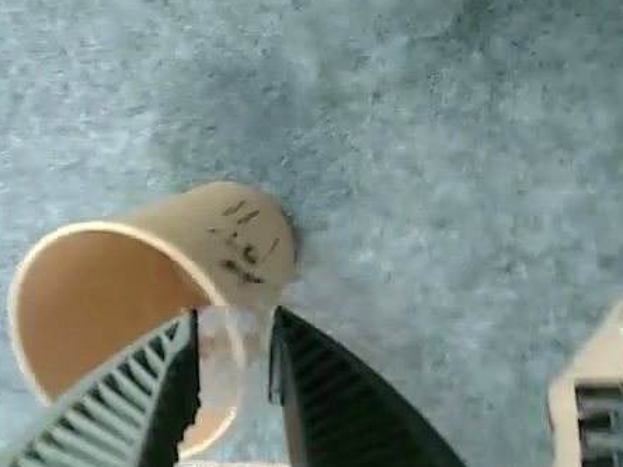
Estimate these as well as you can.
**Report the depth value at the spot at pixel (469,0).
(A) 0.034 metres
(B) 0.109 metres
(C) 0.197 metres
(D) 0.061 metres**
(C)

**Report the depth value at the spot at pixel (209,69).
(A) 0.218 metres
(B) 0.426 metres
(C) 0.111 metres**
(A)

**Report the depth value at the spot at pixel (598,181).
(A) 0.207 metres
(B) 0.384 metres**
(A)

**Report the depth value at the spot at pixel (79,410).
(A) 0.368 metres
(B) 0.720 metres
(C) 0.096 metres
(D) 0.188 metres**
(C)

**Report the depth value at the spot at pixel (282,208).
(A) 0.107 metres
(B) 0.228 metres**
(B)

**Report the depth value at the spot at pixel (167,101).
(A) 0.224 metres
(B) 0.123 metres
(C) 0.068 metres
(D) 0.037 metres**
(A)

